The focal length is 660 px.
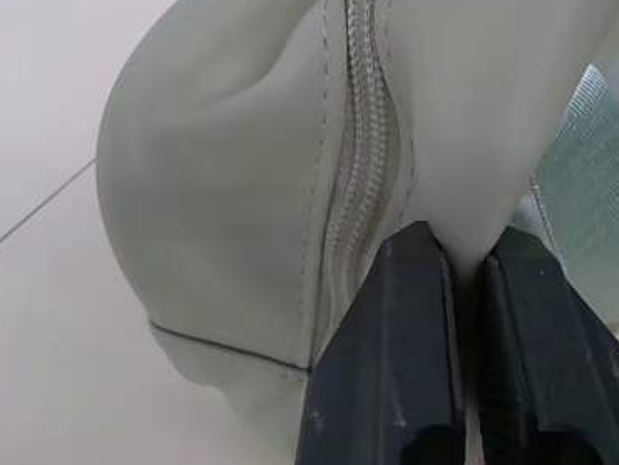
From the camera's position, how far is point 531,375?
6.3 centimetres

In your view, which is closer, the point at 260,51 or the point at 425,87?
the point at 425,87

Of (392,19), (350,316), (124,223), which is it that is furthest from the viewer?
(124,223)

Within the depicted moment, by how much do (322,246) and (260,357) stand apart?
0.034 metres

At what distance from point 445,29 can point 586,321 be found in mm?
45

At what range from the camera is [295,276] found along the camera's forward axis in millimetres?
119

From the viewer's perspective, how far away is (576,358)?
6.4 cm

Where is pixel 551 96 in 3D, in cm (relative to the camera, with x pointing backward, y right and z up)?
(-8.3, 3.2, 1.8)

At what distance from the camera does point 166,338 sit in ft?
0.486

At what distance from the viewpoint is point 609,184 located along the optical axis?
107mm

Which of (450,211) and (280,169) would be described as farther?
(280,169)

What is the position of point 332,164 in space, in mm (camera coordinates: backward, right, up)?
(-104, 4, 11)

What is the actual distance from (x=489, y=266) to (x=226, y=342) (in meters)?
0.071

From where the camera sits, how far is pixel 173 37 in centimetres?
11.9

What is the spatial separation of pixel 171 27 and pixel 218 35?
0.012 m

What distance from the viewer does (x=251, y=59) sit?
0.113 m

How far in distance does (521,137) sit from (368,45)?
2.8 cm

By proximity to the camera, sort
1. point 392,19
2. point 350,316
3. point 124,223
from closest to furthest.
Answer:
point 350,316 → point 392,19 → point 124,223

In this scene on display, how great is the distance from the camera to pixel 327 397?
0.217ft

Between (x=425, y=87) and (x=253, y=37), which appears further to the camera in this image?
(x=253, y=37)

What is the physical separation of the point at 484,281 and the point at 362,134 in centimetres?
3.1

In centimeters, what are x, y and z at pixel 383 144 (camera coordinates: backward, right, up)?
(-9.8, 1.1, 1.3)

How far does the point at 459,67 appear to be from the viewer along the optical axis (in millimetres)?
87
